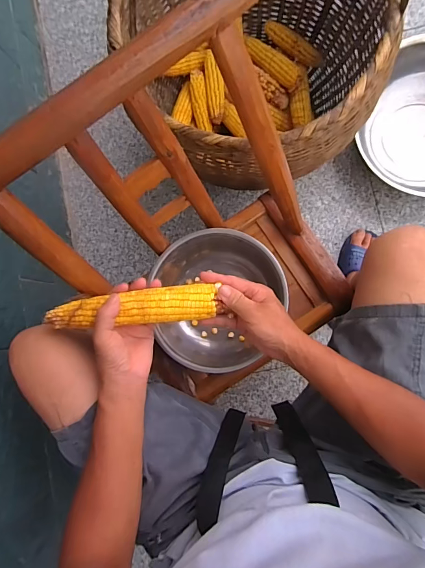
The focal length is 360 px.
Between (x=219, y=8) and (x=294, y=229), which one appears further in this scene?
(x=294, y=229)

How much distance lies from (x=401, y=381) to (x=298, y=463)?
0.533ft

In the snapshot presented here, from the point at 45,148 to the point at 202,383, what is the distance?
43.7cm

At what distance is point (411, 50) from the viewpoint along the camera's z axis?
0.881 m

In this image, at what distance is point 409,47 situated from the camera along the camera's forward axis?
878 mm

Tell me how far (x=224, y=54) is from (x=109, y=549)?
0.547m

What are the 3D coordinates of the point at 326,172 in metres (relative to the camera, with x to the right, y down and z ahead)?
(0.302, -0.294, 0.966)

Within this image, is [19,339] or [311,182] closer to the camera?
[19,339]

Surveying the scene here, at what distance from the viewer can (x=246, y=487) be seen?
444 mm

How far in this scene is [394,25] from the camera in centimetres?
59.2

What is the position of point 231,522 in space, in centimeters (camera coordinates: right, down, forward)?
(1.9, 24.6, 37.0)

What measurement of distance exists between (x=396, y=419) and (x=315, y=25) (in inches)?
35.72

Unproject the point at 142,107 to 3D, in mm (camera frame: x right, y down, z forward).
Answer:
(-75, -189, 396)

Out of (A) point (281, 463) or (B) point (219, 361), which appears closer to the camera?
(A) point (281, 463)

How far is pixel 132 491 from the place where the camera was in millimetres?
436

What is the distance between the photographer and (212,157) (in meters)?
0.647

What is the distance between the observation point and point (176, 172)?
0.478 meters

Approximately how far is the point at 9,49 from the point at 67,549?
1079 mm

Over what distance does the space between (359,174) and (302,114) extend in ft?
0.741

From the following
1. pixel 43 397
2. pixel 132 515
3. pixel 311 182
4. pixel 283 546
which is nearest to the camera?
pixel 283 546

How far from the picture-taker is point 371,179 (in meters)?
0.956

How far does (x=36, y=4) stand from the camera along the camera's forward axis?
3.730 ft

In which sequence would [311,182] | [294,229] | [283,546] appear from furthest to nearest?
[311,182]
[294,229]
[283,546]
